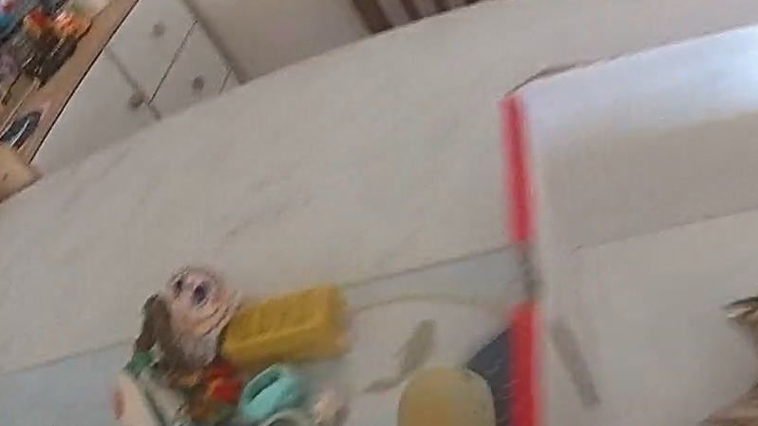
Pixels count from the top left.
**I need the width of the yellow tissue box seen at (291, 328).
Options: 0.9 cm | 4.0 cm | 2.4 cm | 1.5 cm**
4.0 cm

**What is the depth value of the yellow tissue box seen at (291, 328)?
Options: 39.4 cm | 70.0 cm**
39.4 cm

